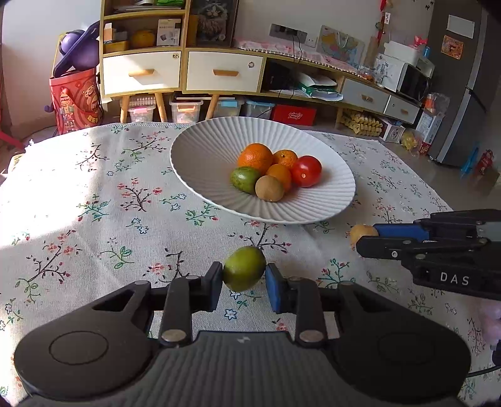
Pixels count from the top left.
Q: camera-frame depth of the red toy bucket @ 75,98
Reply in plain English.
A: Measured from the camera, the red toy bucket @ 75,98 is 0.770 m away.
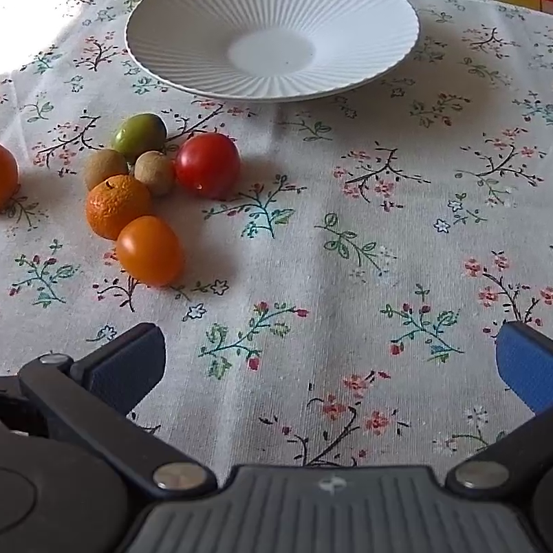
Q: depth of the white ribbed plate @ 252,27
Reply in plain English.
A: Measured from the camera, the white ribbed plate @ 252,27 is 0.391 m away.
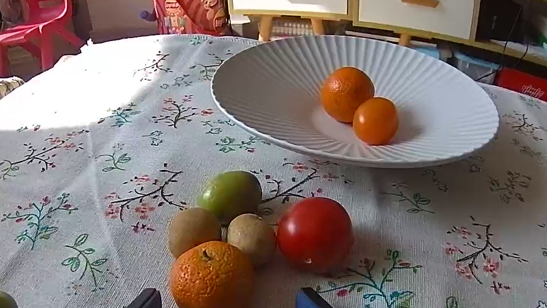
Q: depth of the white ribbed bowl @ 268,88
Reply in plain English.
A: Measured from the camera, the white ribbed bowl @ 268,88 is 0.283 m away.
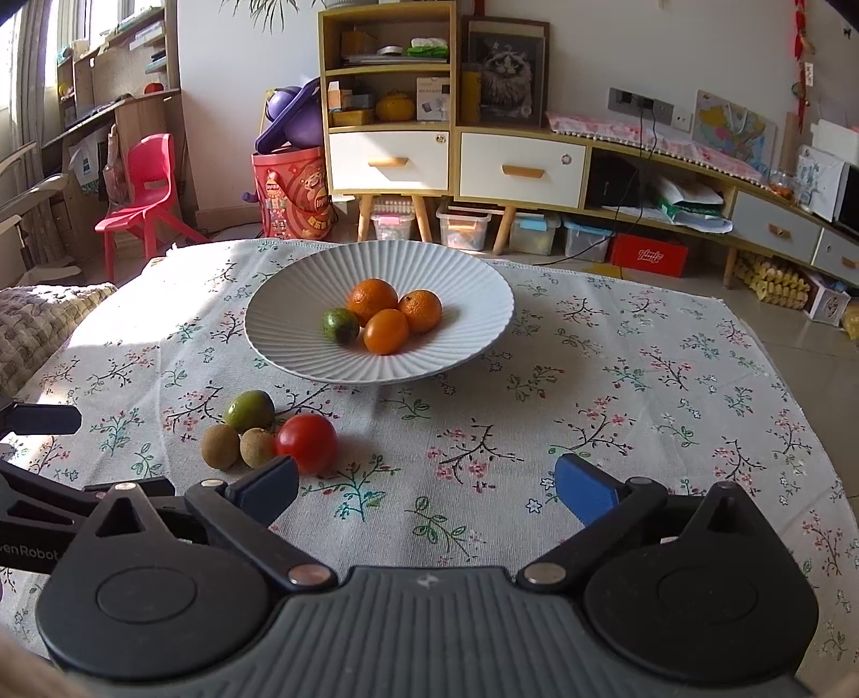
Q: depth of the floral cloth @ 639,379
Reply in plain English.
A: Measured from the camera, the floral cloth @ 639,379 is 0.295 m away.
